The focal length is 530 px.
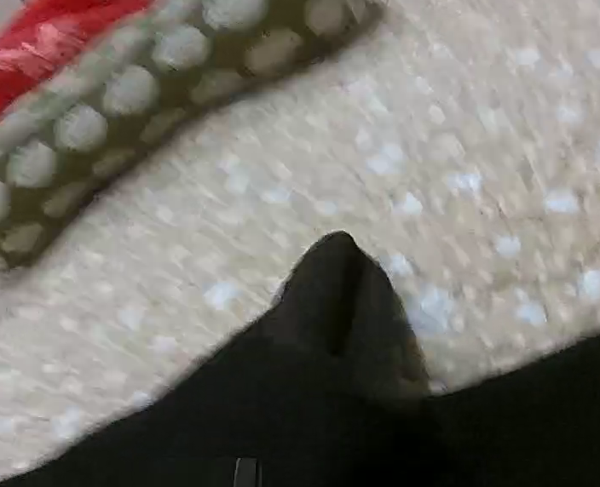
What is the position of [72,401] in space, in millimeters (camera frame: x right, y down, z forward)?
(-112, 75, 233)

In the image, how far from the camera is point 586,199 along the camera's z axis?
0.16 m

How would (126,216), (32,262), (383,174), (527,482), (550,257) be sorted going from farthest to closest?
(32,262) > (126,216) > (383,174) > (550,257) > (527,482)

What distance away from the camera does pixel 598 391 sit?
11.2 cm

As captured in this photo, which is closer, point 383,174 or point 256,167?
point 383,174

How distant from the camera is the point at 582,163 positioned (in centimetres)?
16.8

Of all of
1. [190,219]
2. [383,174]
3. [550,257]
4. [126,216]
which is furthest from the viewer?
[126,216]

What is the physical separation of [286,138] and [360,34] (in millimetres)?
138

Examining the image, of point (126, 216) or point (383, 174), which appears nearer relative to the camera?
point (383, 174)

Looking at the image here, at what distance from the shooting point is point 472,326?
14.9cm

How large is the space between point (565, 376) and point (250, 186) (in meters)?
0.20

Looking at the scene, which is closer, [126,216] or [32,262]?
[126,216]

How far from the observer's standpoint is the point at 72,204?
1.387 ft

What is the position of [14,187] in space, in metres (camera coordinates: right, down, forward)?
(-0.227, -0.053, 0.381)

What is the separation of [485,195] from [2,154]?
37.1 cm

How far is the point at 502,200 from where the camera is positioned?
0.18 meters

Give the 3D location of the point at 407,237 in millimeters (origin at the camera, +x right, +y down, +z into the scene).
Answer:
(39, -3, 192)

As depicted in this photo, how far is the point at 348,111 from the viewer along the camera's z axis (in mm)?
296

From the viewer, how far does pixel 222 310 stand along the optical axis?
0.22 m

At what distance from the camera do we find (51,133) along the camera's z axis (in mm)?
379

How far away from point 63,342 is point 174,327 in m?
0.10

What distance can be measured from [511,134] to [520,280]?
74 millimetres

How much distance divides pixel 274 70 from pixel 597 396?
0.33 metres
